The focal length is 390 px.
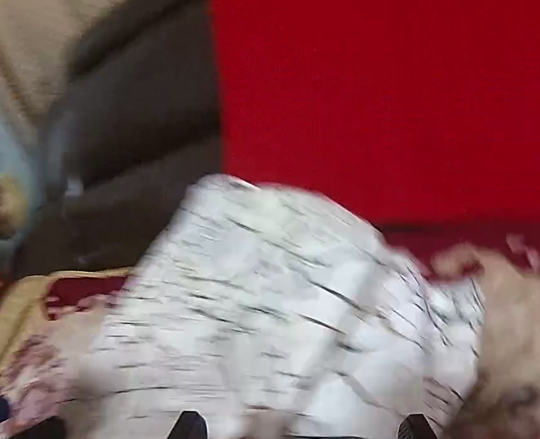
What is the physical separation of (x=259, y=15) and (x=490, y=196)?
0.362 meters

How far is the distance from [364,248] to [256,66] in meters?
0.335

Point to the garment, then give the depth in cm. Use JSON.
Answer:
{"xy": [266, 312], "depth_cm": 20.8}

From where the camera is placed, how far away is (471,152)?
1.184 ft

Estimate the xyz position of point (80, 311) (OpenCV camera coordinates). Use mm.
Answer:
(-306, 132, 554)

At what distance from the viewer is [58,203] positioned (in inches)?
33.14

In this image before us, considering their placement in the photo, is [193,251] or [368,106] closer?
[193,251]

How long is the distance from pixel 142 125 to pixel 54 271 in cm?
35.8

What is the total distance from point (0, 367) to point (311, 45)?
0.730 meters

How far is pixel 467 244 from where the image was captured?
1.019 ft

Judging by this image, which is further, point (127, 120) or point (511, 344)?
point (127, 120)

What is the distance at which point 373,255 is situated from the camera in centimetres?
22.4

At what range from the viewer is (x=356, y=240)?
228 mm

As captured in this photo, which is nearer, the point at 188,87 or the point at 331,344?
the point at 331,344

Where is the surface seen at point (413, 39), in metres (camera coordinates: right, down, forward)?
(0.154, -0.215, 0.390)

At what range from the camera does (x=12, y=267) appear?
733 mm

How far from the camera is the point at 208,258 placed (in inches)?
10.83

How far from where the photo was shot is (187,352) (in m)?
0.212
